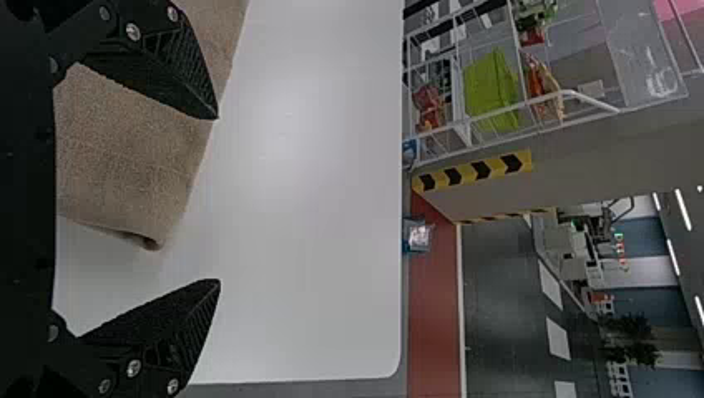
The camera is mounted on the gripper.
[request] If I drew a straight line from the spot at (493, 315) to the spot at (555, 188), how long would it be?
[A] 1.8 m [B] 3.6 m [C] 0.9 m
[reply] A
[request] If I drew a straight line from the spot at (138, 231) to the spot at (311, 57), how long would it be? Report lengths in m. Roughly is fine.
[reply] 0.3 m.
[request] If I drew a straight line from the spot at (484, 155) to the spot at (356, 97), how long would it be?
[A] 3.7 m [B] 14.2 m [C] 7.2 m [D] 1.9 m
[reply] D
